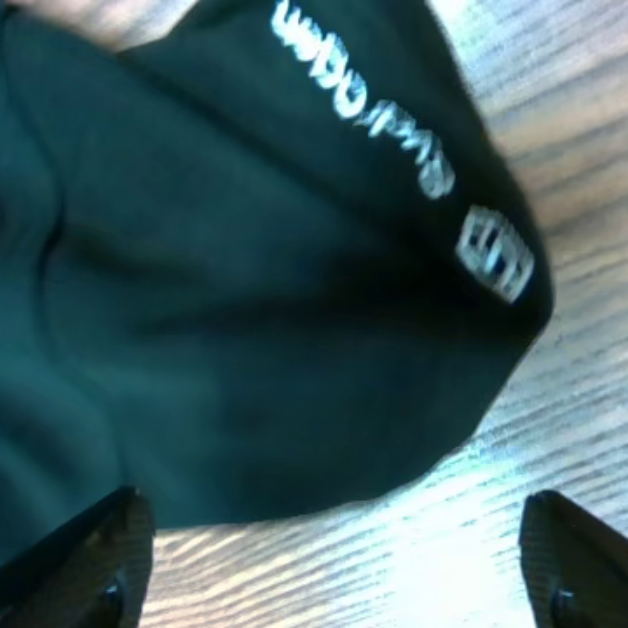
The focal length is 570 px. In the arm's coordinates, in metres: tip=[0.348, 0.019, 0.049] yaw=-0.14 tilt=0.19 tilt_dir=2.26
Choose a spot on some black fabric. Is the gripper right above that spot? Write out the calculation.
Black fabric: pixel (133, 290)
Where the gripper would land: (364, 388)
Offset right in the picture ≈ -0.064 m
Offset up in the picture ≈ 0.021 m
Picture right, in the arm's axes = (cos(yaw), sin(yaw)) = (cos(-0.14), sin(-0.14)) = (0.990, -0.140)
Picture up, in the arm's axes = (-sin(yaw), cos(yaw)) = (0.140, 0.990)
Move = offset right × picture right + offset up × picture up = -0.064 × (0.990, -0.140) + 0.021 × (0.140, 0.990) = (-0.060, 0.030) m
Target = tip + move = (0.348, 0.019) + (-0.060, 0.030) = (0.288, 0.049) m
Distance to move = √((-0.060)² + 0.030²) = 0.067 m
Lined up (within 0.02 m)? 0.067 ≥ 0.02, so no
